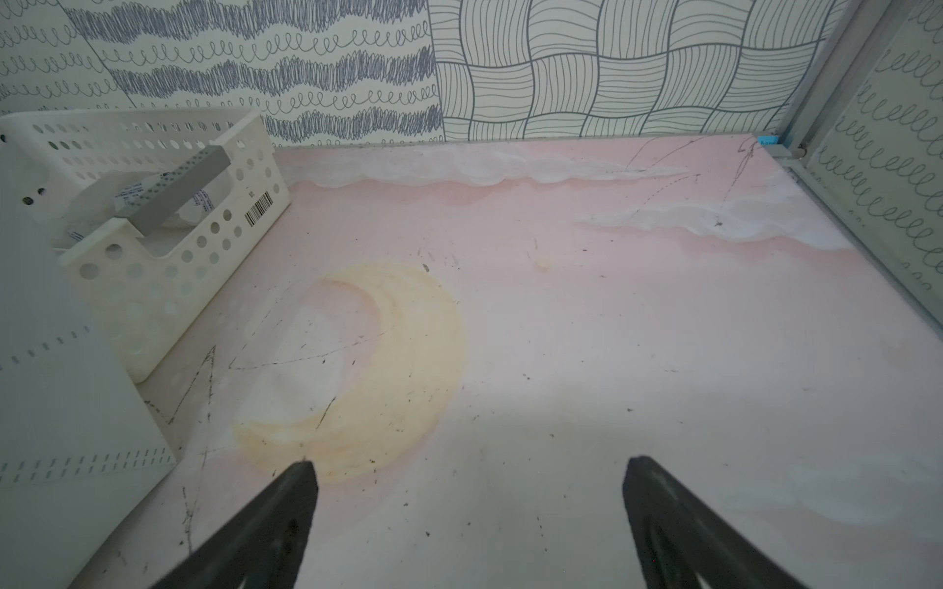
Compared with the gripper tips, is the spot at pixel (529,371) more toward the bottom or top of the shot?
Top.
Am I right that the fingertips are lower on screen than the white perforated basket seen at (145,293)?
Yes.
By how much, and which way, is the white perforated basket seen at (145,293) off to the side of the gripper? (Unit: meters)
0.201 m left.
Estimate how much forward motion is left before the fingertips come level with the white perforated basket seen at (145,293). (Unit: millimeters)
117 mm.
